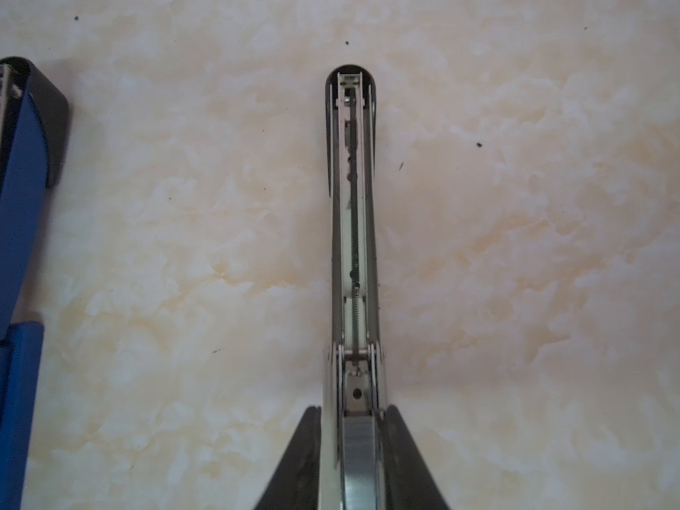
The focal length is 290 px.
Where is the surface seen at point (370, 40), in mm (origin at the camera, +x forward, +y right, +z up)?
(199, 21, 137)

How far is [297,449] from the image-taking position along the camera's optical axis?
74 millimetres

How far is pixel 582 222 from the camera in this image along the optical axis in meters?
0.16

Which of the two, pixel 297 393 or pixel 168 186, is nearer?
pixel 297 393

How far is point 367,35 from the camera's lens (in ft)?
0.66

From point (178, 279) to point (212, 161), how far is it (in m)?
0.07

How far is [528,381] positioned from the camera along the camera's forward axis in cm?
14.6

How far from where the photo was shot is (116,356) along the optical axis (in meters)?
0.16

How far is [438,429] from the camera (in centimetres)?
14.2

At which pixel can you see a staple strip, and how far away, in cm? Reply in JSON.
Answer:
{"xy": [361, 465], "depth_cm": 11.4}

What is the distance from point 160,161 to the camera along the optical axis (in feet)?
0.60

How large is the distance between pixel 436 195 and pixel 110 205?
19.3 centimetres

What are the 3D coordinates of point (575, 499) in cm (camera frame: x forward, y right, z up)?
(13.3, 11.2, -10.9)

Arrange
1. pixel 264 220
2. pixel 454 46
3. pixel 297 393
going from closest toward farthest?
pixel 297 393 < pixel 264 220 < pixel 454 46

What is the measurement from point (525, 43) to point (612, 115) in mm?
71

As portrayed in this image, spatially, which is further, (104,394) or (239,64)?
(239,64)

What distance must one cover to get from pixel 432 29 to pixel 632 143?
0.474 feet

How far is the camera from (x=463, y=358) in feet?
0.49
